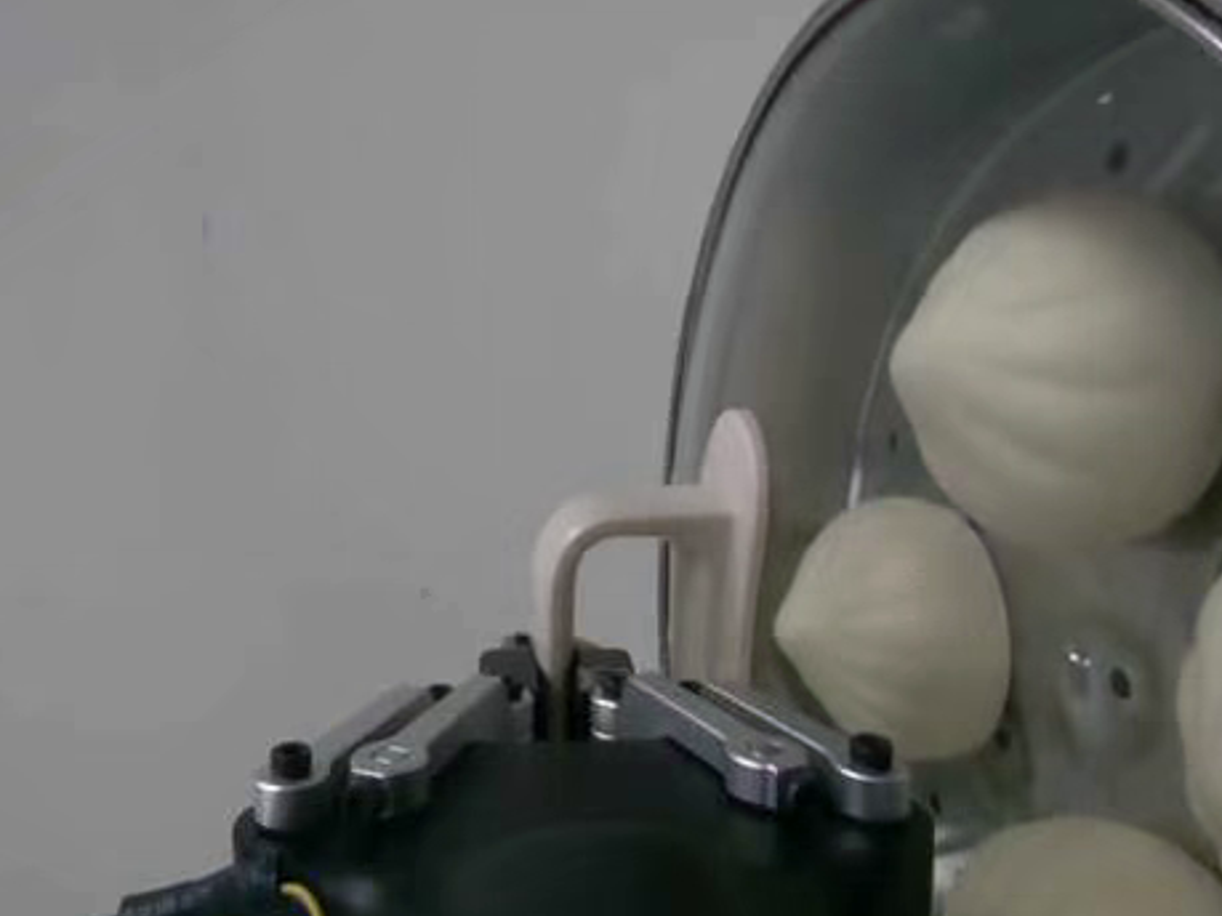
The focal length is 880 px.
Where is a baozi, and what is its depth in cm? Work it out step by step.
Position in the image: (1071, 350)
Edge pixels: (1067, 195), (1067, 544)
Apparent span = 544 - 195 = 349 px
True span: about 7.5 cm
Depth = focal length * true span / apparent span = 880 * 7.5 / 349 = 18.9 cm
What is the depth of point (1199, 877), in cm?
16.7
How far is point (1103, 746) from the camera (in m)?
0.211
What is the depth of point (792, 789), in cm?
15.3
